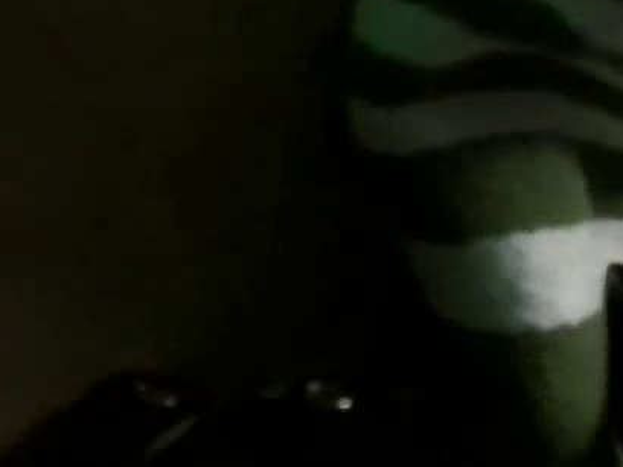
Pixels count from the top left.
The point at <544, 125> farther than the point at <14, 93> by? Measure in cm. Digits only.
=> 3.4
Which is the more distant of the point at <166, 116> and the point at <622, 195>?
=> point at <622, 195>
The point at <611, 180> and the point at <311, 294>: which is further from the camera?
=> point at <611, 180>
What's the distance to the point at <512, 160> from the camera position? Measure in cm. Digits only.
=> 13.8
